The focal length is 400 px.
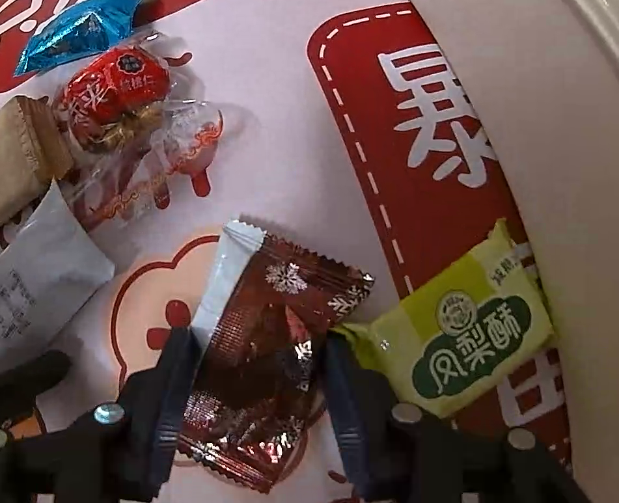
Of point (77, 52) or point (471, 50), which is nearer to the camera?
point (471, 50)

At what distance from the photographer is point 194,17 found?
170 millimetres

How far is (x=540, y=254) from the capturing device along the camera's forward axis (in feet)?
0.409

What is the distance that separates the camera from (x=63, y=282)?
0.407 ft

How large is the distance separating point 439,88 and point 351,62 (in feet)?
0.129

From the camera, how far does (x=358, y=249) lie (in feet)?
0.454

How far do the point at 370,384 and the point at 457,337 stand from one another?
1.37 inches

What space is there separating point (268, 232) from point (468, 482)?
0.103 meters

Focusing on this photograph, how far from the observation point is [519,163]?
0.404ft

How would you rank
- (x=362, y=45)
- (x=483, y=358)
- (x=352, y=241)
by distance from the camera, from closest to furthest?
(x=483, y=358)
(x=352, y=241)
(x=362, y=45)

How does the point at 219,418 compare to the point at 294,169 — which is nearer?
the point at 219,418

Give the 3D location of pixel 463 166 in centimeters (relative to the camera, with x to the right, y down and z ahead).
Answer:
(6.0, -3.2, 14.4)

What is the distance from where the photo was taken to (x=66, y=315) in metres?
0.131

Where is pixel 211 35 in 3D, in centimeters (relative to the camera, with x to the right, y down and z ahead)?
(-4.4, -10.3, 16.6)

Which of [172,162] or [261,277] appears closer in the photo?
[261,277]

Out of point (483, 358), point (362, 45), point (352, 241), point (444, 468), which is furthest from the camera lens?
point (362, 45)

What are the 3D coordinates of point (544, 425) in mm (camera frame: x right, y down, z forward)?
(90, 65, 119)

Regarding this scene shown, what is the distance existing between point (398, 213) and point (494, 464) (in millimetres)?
92

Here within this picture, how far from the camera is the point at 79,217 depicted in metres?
0.146

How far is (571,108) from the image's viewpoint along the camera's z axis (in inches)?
3.23

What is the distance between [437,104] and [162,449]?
15.3cm

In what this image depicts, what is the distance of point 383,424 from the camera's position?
81 mm

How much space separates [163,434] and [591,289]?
119mm
